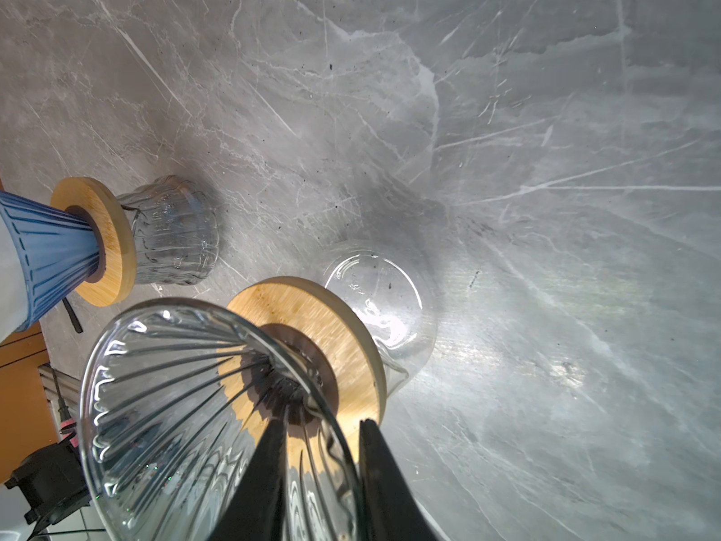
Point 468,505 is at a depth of 11 inches.
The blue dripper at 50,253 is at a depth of 7 inches.
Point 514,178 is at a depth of 8 inches.
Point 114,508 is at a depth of 4 inches.
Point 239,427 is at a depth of 6 inches.
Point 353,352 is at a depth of 5 inches.
